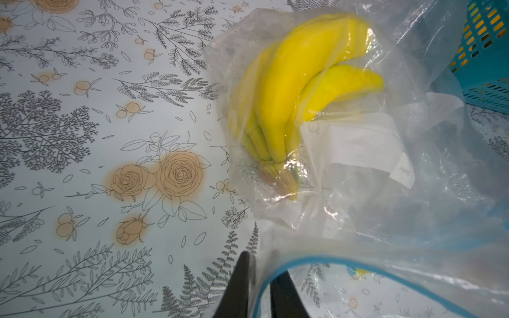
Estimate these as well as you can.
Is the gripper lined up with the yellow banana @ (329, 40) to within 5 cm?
no
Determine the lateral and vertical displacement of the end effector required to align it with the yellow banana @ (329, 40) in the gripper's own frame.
6.2 cm to the right, then 10.3 cm up
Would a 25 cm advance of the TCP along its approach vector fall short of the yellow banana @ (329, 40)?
no
